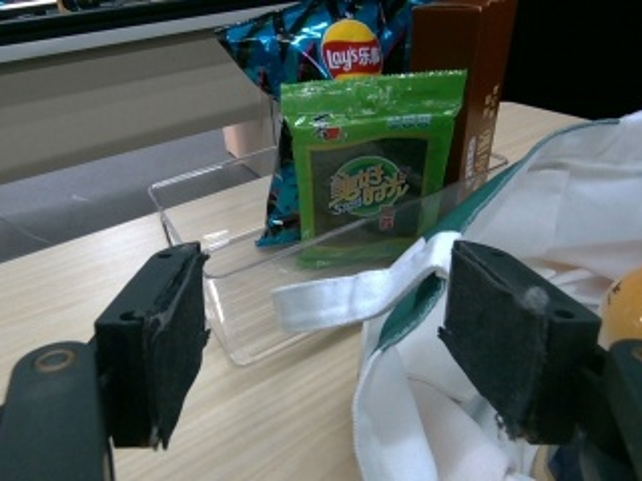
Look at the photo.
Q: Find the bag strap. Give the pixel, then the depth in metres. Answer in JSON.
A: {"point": [350, 295], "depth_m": 0.206}
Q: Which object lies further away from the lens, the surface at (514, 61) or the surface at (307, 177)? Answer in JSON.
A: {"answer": "surface at (514, 61)"}
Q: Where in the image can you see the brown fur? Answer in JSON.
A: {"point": null}
